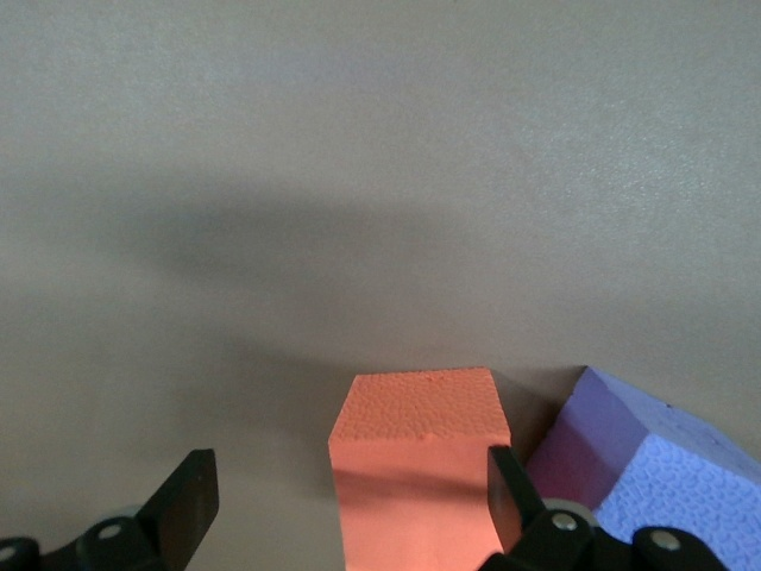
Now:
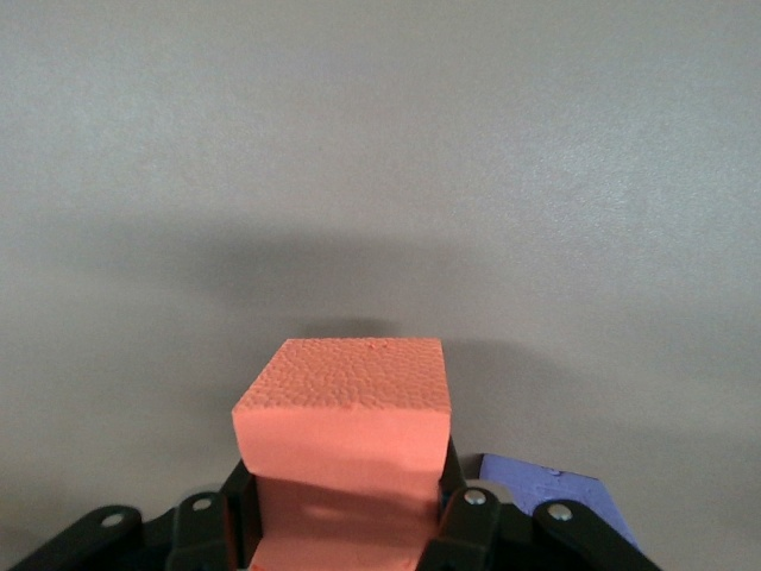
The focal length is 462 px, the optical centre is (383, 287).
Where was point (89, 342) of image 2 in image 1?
[131, 239]
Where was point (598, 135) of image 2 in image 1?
out of view
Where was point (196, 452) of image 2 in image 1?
[260, 380]
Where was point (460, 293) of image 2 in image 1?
[613, 197]
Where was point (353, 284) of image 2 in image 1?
[480, 180]
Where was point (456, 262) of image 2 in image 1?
[612, 158]
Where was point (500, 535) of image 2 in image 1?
on the gripper
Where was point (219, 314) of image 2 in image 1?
[303, 210]
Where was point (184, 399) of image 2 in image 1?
[250, 315]
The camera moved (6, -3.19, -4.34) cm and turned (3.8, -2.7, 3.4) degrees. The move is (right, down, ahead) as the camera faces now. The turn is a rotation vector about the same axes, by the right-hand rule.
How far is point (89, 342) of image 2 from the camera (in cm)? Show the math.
Match in image 1: (131, 239)
Lens distortion: small
Corrected for the turn = (131, 239) rotated by (-3.8, 2.7, -3.4) degrees = (158, 285)
Disparity in x = 158 - 89 = 69 px
Pixels from centre = 158 - 383 = -225 px
Depth = (focal length * move right - pixels from centre * move ahead) / disparity = (462 * 6 - (-225) * (-4.34)) / 69 = (2772 - 976.5) / 69 = 1795.5 / 69 = 26.0 cm
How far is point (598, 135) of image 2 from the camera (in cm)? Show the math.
Match in image 1: out of view, so can't triangulate
Depth by eye ~ 20.3 cm
